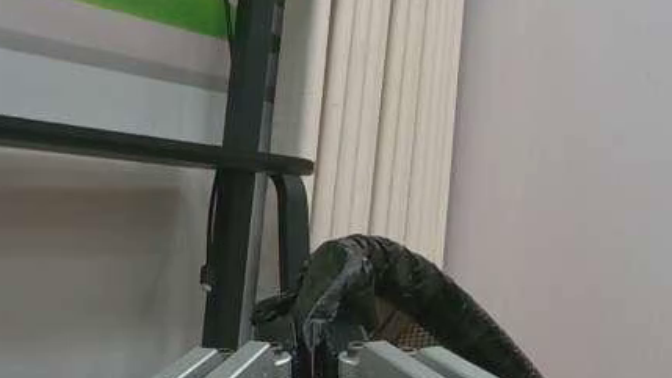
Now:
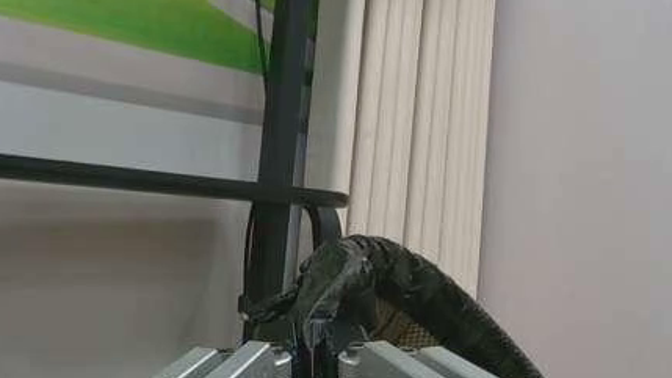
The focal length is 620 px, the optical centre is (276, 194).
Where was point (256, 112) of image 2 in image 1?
[220, 78]
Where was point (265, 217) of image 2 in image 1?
[229, 186]
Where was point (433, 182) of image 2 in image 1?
[400, 154]
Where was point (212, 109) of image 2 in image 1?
[175, 74]
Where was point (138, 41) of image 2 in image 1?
[97, 0]
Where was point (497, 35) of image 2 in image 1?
[467, 6]
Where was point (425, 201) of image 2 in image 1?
[392, 173]
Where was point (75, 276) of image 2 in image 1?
[29, 246]
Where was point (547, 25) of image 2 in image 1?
out of view
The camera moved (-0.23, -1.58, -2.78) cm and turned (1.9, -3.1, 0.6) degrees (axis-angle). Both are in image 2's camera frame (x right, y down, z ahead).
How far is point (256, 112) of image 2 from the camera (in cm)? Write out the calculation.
Same point in image 1: (220, 78)
Lens distortion: small
With the camera's turn undone = (220, 78) rotated by (-1.9, 3.1, -0.6) degrees = (253, 100)
Shift in y = 100 - 112 = -12 px
Pixels from centre = 100 - 194 = -94 px
Depth = (focal length · move down - pixels from centre · move ahead) / shift = (620 · (-1.58) - (-94) · (-2.78)) / (-12) = (-979.6 - 261.32) / (-12) = -1240.92 / (-12) = 103.4 cm
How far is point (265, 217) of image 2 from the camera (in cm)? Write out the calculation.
Same point in image 1: (229, 186)
Lens distortion: small
With the camera's turn undone = (229, 186) rotated by (-1.9, 3.1, -0.6) degrees = (263, 207)
Shift in y = 207 - 217 = -10 px
Pixels from centre = 207 - 194 = 13 px
Depth = (focal length · move down - pixels from centre · move ahead) / shift = (620 · (-1.58) - 13 · (-2.78)) / (-10) = (-979.6 - (-36.14)) / (-10) = -943.46 / (-10) = 94.3 cm
